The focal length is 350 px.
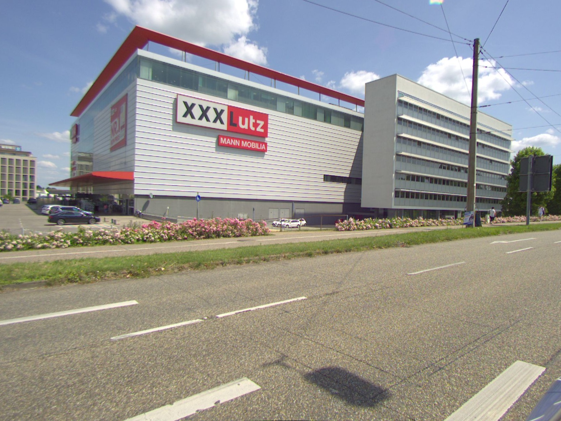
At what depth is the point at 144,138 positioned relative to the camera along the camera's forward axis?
5399 centimetres

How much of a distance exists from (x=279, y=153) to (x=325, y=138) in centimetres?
1364

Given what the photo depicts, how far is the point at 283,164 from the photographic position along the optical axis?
2770 inches

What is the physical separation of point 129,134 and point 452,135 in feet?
221

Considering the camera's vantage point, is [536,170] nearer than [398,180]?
Yes

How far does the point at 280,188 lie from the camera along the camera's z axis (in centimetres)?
7025

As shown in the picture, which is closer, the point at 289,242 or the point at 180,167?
the point at 289,242

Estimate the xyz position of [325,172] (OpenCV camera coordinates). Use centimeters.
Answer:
(1001, -818, 7773)

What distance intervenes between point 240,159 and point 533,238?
173ft

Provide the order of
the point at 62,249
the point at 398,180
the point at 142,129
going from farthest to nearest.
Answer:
1. the point at 398,180
2. the point at 142,129
3. the point at 62,249

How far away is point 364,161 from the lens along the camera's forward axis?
70832 mm

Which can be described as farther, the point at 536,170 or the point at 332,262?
the point at 536,170

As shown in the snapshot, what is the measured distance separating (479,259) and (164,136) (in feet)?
175

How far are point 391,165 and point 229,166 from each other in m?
30.5

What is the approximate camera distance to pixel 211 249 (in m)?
10.0

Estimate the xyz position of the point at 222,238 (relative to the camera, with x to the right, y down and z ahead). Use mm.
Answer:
(-2364, 1080, 14179)

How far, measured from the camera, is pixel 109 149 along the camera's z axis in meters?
65.7

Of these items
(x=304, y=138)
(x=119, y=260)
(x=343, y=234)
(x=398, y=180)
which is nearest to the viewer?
(x=119, y=260)

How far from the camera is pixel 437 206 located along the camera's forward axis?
75.3m

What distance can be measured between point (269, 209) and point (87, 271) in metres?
62.0

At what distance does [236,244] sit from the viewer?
1198cm

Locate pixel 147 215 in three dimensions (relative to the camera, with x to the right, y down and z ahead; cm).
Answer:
(-1837, 65, 4850)

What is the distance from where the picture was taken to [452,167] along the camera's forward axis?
78.7 metres
